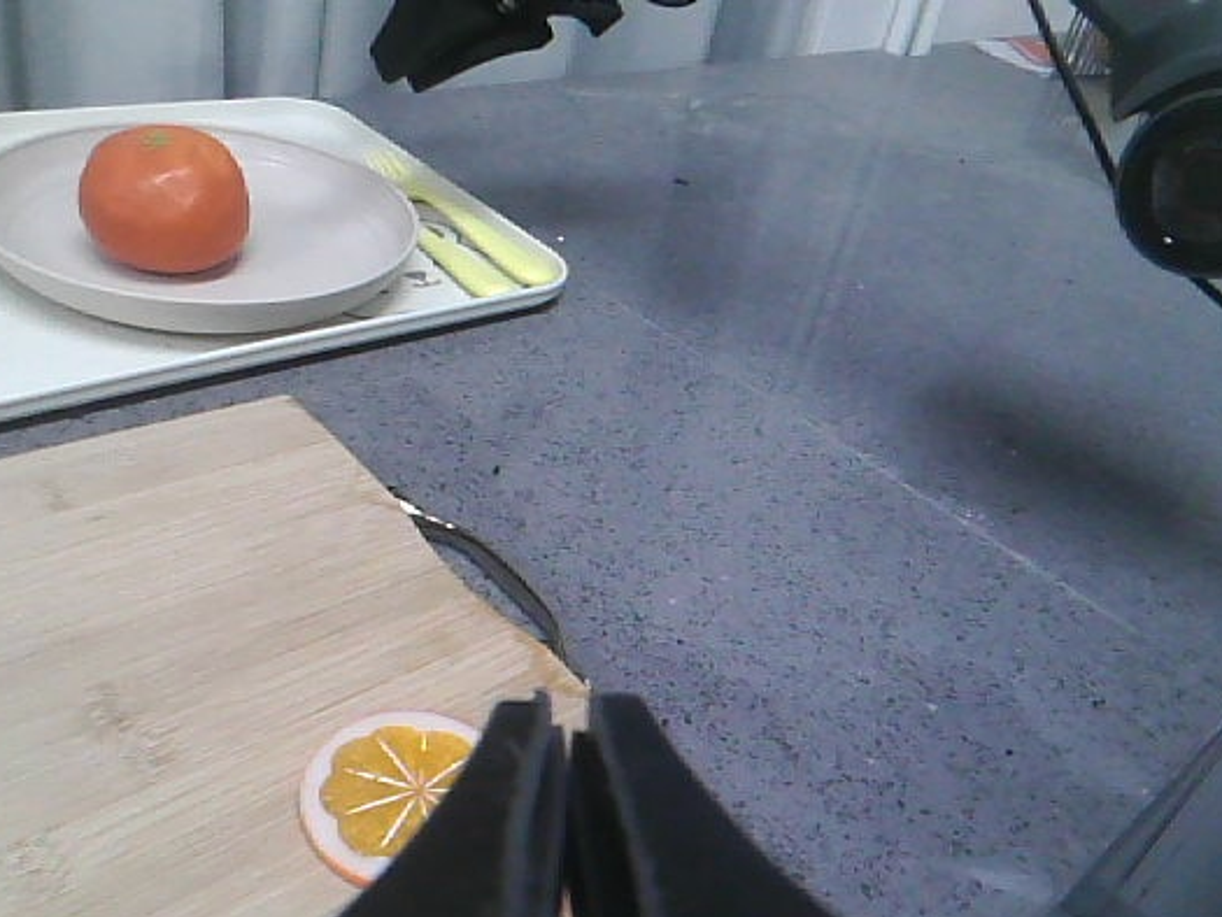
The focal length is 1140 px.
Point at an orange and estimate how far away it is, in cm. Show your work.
Position in the image: (164, 198)
Opposite edges: (164, 124), (164, 273)
Apparent size = 273 - 124 = 149 px
Real size ≈ 6.4 cm
Depth = focal length · real size / apparent size = 1140 · 6.4 / 149 = 49.0 cm
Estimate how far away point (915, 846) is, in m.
0.337
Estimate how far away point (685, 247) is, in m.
0.675
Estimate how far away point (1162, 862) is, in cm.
123.7
